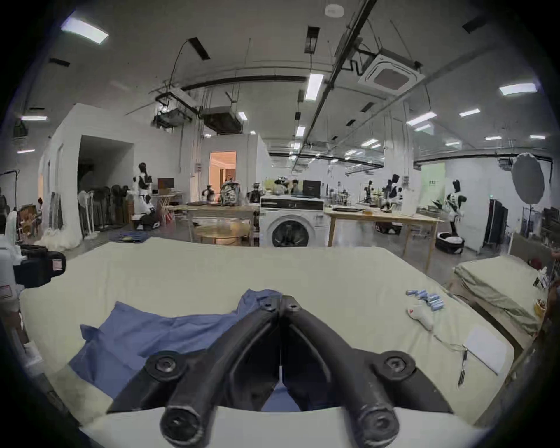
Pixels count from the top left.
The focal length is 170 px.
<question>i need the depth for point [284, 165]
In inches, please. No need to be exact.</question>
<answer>about 334 in</answer>
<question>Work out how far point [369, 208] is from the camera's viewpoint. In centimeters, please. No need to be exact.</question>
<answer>about 175 cm</answer>
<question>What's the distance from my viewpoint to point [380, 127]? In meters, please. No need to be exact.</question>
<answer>about 5.80 m</answer>
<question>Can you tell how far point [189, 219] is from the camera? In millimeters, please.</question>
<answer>about 1780 mm</answer>
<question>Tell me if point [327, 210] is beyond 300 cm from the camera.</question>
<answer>no</answer>
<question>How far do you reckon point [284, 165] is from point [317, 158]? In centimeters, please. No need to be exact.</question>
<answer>about 179 cm</answer>
